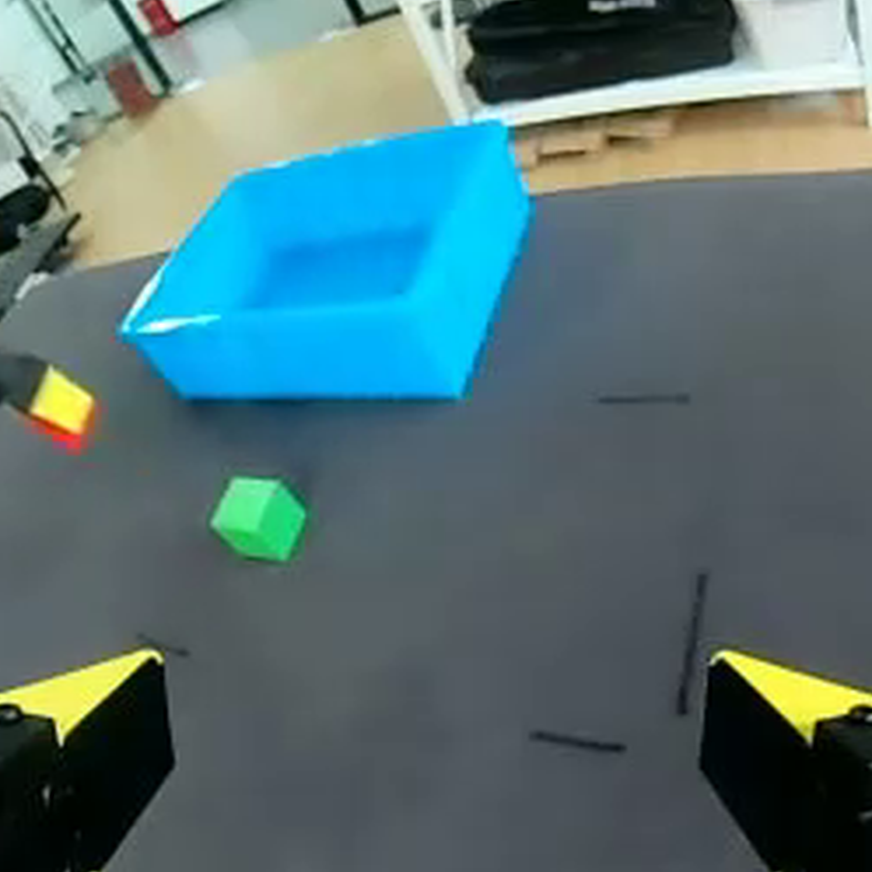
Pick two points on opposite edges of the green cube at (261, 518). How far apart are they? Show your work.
Physical span ≈ 4.5 cm
Endpoints: (220, 498), (299, 537)
Span in pixels = √((299 - 220)² + (537 - 498)²) = 88 px
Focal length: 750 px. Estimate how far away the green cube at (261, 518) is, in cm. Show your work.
Depth = focal length × physical span / span in pixels = 750 × 4.5 / 88 = 38.4 cm
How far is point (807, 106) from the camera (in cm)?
167.6
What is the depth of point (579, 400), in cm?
36.1
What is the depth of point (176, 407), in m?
0.490
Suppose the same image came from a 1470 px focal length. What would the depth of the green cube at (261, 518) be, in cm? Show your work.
Depth = focal length × physical span / span in pixels = 1470 × 4.5 / 88 = 75.2 cm
